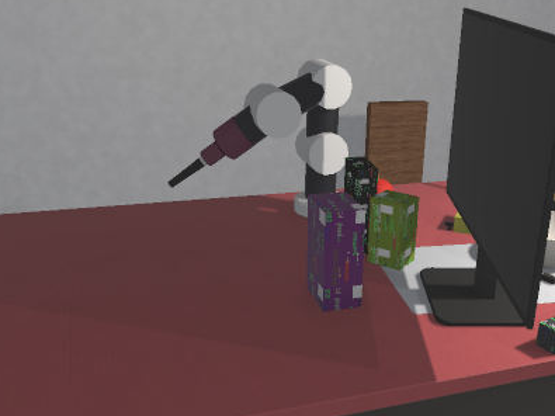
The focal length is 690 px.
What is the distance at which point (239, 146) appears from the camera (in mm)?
1448

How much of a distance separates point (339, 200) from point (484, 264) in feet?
0.899

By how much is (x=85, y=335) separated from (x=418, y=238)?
0.720m

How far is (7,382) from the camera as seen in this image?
0.978 m

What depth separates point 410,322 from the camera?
1118mm

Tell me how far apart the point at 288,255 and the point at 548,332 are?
55.3 cm

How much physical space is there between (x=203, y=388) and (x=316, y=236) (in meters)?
0.331

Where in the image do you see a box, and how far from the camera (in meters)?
(392, 229), 1.298 meters

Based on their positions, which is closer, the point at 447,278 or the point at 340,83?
the point at 447,278

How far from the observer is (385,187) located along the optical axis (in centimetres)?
161.0

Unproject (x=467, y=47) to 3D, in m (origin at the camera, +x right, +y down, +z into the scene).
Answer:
(0.356, -0.302, 1.285)

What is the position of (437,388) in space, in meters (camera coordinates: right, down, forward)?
(0.229, 0.259, 0.957)

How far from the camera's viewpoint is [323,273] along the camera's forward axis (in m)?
1.134

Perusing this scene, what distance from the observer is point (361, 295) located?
1166 mm

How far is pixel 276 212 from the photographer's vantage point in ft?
5.344

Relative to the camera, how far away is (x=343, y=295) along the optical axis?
115.7 centimetres

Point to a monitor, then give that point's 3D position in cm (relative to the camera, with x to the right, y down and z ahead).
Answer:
(503, 167), at (34.2, -6.2, 101.8)
